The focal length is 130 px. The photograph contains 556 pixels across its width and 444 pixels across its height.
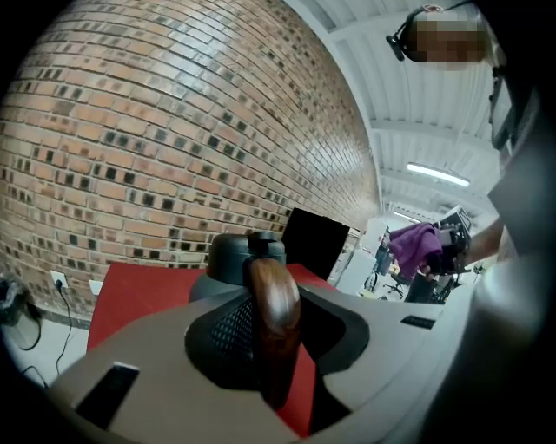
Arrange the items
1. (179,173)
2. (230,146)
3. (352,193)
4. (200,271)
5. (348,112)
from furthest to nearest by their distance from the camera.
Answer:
1. (352,193)
2. (348,112)
3. (230,146)
4. (179,173)
5. (200,271)

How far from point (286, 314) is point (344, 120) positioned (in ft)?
5.07

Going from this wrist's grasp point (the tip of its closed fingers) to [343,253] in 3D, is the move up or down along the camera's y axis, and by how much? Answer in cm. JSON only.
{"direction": "down", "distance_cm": 16.3}

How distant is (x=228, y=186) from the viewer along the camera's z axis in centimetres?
58.4

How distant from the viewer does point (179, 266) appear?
54.1 centimetres

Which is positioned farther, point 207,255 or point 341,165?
point 341,165

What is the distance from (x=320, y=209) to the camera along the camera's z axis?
1.20 metres

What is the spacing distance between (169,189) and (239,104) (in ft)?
1.56

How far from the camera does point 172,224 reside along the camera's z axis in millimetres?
475

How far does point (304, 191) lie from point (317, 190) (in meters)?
0.18

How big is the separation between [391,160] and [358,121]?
216.3cm

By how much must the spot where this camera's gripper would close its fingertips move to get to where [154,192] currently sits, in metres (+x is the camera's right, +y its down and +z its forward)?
(-0.465, -0.149, 0.283)

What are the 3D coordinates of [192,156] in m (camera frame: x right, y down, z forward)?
(-0.324, -0.241, 0.445)

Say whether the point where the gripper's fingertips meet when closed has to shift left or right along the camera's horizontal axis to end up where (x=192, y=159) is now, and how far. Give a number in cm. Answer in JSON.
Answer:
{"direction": "left", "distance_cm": 33.3}

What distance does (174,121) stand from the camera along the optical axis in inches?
13.82

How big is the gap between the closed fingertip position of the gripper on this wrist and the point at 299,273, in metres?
0.57

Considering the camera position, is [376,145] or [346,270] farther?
[376,145]

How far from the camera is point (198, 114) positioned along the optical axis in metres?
0.40

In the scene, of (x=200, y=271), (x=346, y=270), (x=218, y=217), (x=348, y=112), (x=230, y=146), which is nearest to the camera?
(x=200, y=271)

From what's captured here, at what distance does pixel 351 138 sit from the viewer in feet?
3.96

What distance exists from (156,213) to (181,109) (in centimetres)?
41.8

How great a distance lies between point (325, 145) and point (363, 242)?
50.58 inches

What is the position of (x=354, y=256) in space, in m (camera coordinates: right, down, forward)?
(0.982, 0.484, 1.430)

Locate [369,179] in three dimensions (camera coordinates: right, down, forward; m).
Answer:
(1.841, -0.734, 2.149)

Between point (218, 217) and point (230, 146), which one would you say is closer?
point (230, 146)

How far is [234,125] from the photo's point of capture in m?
0.50

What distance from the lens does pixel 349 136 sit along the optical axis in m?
1.17
